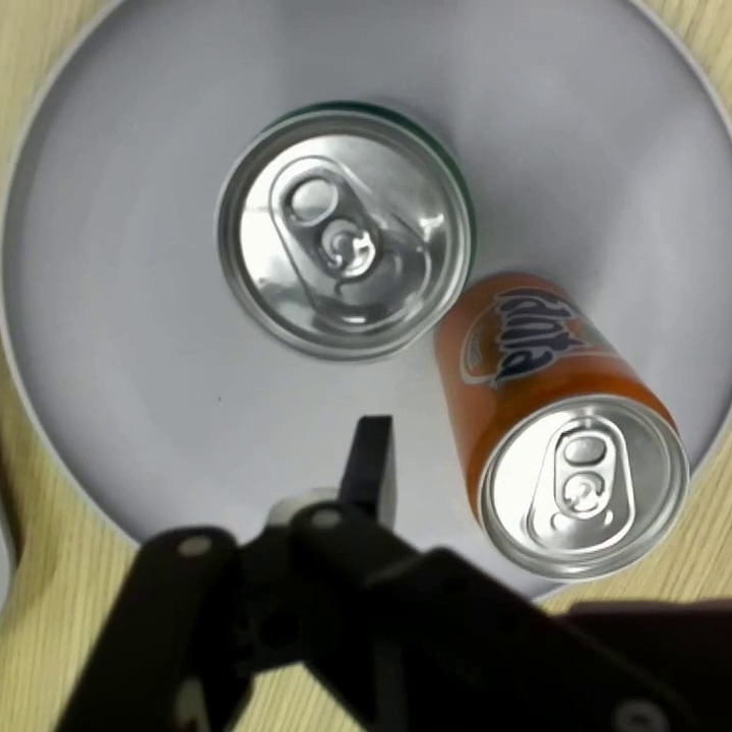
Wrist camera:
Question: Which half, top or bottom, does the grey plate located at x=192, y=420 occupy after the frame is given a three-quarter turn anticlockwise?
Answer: top

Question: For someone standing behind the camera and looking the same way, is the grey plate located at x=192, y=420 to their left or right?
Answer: left

